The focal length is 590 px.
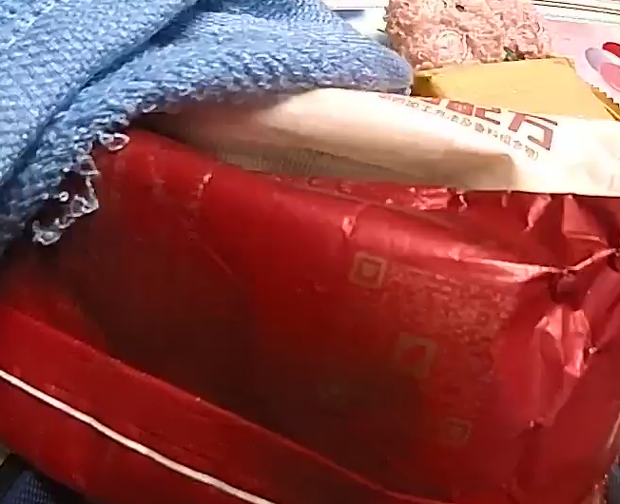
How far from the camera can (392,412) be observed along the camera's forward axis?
0.071 metres

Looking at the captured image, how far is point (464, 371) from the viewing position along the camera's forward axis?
0.067 meters

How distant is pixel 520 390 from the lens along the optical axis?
66 millimetres

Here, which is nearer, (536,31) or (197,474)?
(197,474)

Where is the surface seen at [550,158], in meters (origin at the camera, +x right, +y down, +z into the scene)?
(0.040, -0.016, 0.092)

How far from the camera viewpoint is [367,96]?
0.093m

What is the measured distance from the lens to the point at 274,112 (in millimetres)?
90

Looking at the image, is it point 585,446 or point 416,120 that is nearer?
point 585,446

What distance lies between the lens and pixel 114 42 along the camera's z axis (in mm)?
77

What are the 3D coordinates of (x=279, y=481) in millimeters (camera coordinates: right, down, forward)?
(-5, 33, 79)

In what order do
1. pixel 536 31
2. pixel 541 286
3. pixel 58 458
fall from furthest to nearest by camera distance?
pixel 536 31 → pixel 58 458 → pixel 541 286

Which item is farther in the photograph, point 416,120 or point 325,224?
point 416,120

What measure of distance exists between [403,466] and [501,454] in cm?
1.3

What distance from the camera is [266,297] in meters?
0.073

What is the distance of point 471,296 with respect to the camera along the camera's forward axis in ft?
0.217

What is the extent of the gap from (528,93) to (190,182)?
9.6cm

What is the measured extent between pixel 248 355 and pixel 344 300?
1.6cm

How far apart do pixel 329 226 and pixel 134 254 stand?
0.091 ft

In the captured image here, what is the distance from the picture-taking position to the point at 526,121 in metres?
0.094

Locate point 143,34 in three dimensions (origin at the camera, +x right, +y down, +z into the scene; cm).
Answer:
(-2.5, -3.2, 8.0)

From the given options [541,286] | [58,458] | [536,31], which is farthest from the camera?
[536,31]

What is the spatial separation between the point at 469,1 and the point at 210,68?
0.116 metres
